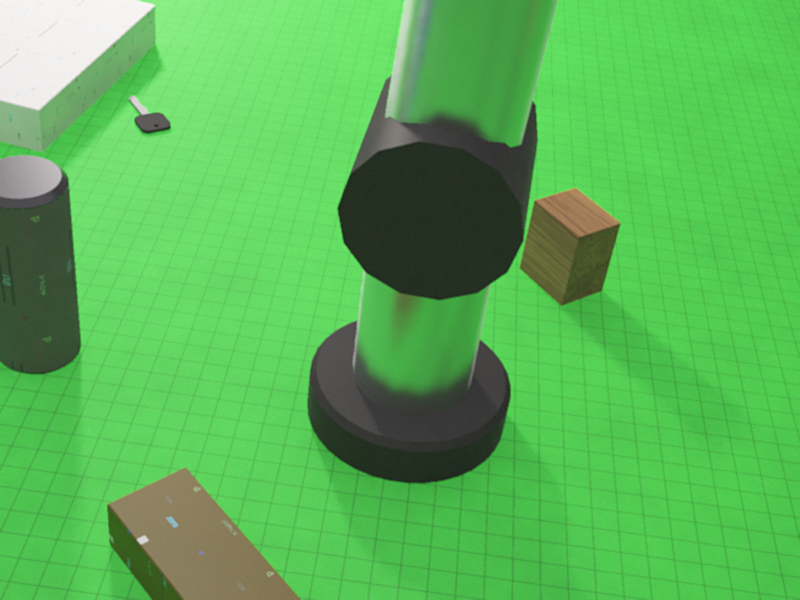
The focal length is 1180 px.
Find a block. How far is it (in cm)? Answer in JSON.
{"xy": [569, 245], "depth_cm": 83.3}
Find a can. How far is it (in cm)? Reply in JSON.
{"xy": [37, 267], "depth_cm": 69.0}
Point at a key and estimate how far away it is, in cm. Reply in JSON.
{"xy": [149, 119], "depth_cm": 99.2}
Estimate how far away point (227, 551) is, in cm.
61.0
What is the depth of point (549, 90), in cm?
111.9
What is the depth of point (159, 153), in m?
0.959
